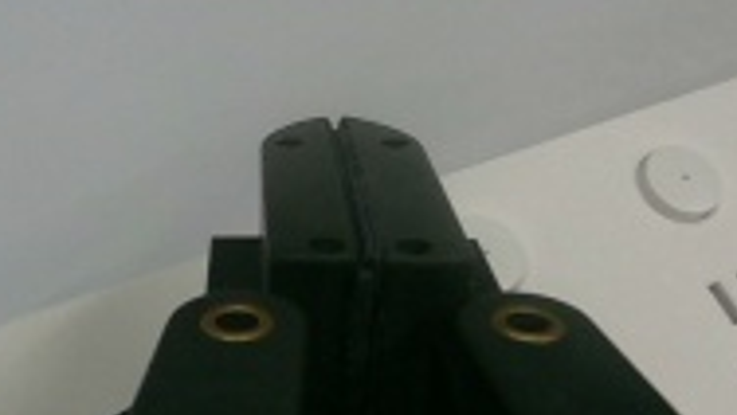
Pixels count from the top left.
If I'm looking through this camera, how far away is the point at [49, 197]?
approx. 16.9 centimetres

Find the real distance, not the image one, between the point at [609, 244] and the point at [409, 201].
approx. 6.4 centimetres

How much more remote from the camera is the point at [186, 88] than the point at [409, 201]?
approx. 9.0 centimetres

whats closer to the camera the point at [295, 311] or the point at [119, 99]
the point at [295, 311]

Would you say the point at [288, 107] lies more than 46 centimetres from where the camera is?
nope

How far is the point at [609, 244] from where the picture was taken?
approx. 15.1 centimetres

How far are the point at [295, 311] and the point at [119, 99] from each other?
approx. 12.0 centimetres

